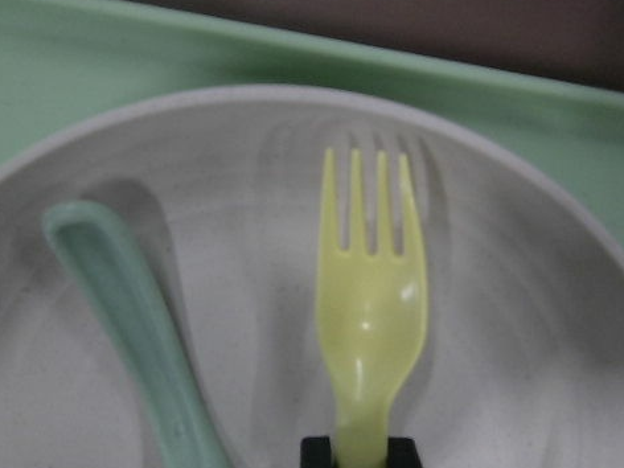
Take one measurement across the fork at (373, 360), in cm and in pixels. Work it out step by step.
Physical span ~ 2.2 cm
Endpoints: (325, 360), (415, 360)
Apparent span = 415 - 325 = 90 px
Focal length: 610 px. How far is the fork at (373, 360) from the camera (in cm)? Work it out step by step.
Distance from the camera = focal length * physical span / apparent span = 610 * 2.2 / 90 = 14.9 cm
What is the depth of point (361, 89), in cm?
14.5
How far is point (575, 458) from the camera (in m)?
0.163
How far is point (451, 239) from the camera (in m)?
0.152
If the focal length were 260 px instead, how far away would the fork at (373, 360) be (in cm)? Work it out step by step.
Distance from the camera = focal length * physical span / apparent span = 260 * 2.2 / 90 = 6.4 cm
